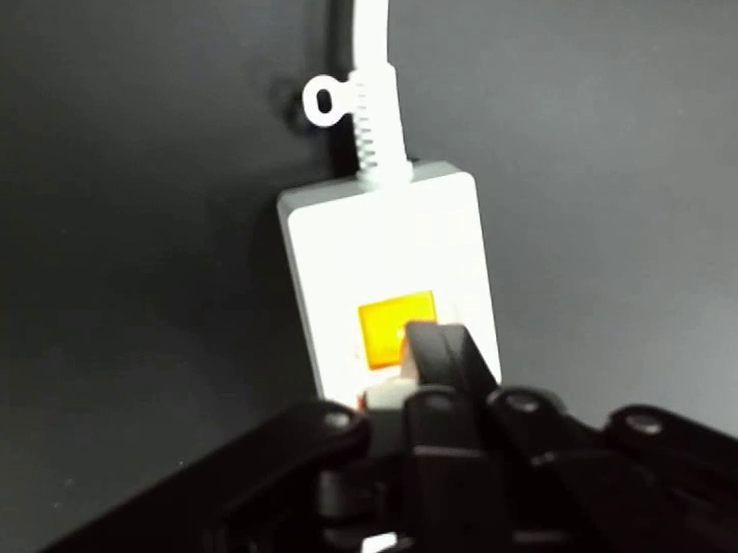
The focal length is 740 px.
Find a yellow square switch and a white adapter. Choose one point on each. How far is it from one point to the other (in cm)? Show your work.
Yellow square switch: pixel (385, 314), depth ≈ 19.4 cm
White adapter: pixel (385, 242), depth ≈ 19.0 cm
Gap in the image plane ≈ 1.9 cm
Depth gap = 19.4 - 19.0 = 0.4 cm
Straight-line distance = √(gap in the image plane² + depth gap²) = √(1.9² + 0.4²) = 1.9 cm
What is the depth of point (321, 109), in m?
0.206
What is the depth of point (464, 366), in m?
0.145
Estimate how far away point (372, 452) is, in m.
0.123
